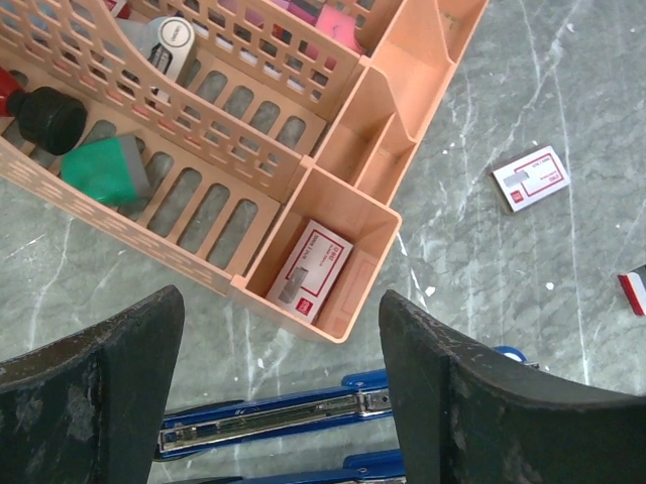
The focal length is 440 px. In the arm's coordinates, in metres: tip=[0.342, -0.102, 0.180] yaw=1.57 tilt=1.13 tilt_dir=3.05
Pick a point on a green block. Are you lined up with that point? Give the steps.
Green block: pixel (108, 169)
Going straight down, the gripper lands at: (241, 322)
Gap right in the picture ≈ -0.094 m
Gap up in the picture ≈ 0.097 m
Picture right, in the arm's axes = (cos(yaw), sin(yaw)) = (cos(1.57), sin(1.57)) = (0.001, 1.000)
Picture up, in the arm's axes = (-sin(yaw), cos(yaw)) = (-1.000, 0.001)
Move = gap right × picture right + gap up × picture up = -0.094 × (0.001, 1.000) + 0.097 × (-1.000, 0.001) = (-0.097, -0.094) m
Goal = tip + move = (0.342, -0.102) + (-0.097, -0.094) = (0.245, -0.196) m
Distance to move = √((-0.097)² + (-0.094)²) = 0.135 m
Lined up (within 0.02 m)? 0.135 ≥ 0.02, so no
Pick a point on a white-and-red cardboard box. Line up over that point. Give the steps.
White-and-red cardboard box: pixel (311, 270)
Going straight down, the gripper lands at: (241, 322)
Gap right in the picture ≈ 0.047 m
Gap up in the picture ≈ 0.037 m
Picture right, in the arm's axes = (cos(yaw), sin(yaw)) = (cos(1.57), sin(1.57)) = (0.001, 1.000)
Picture up, in the arm's axes = (-sin(yaw), cos(yaw)) = (-1.000, 0.001)
Move = gap right × picture right + gap up × picture up = 0.047 × (0.001, 1.000) + 0.037 × (-1.000, 0.001) = (-0.037, 0.047) m
Goal = tip + move = (0.342, -0.102) + (-0.037, 0.047) = (0.305, -0.055) m
Distance to move = √((-0.037)² + 0.047²) = 0.060 m
Lined up to begin with (within 0.02 m)? 0.060 ≥ 0.02, so no
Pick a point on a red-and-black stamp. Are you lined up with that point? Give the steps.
Red-and-black stamp: pixel (12, 96)
Going straight down, the gripper lands at: (241, 322)
Gap right in the picture ≈ -0.156 m
Gap up in the picture ≈ 0.139 m
Picture right, in the arm's axes = (cos(yaw), sin(yaw)) = (cos(1.57), sin(1.57)) = (0.001, 1.000)
Picture up, in the arm's axes = (-sin(yaw), cos(yaw)) = (-1.000, 0.001)
Move = gap right × picture right + gap up × picture up = -0.156 × (0.001, 1.000) + 0.139 × (-1.000, 0.001) = (-0.139, -0.156) m
Goal = tip + move = (0.342, -0.102) + (-0.139, -0.156) = (0.203, -0.258) m
Distance to move = √((-0.139)² + (-0.156)²) = 0.209 m
Lined up (within 0.02 m)? 0.209 ≥ 0.02, so no
